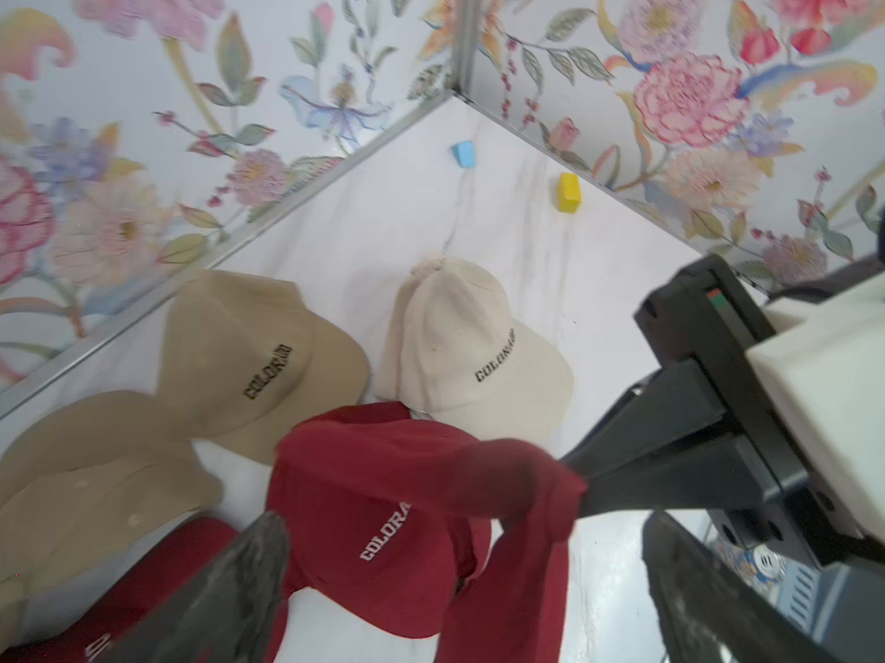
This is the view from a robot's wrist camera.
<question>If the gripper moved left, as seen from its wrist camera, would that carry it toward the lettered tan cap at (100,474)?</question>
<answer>Yes</answer>
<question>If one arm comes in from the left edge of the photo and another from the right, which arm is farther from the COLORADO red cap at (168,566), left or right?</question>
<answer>Right</answer>
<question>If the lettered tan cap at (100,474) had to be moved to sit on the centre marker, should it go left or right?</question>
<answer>Right</answer>
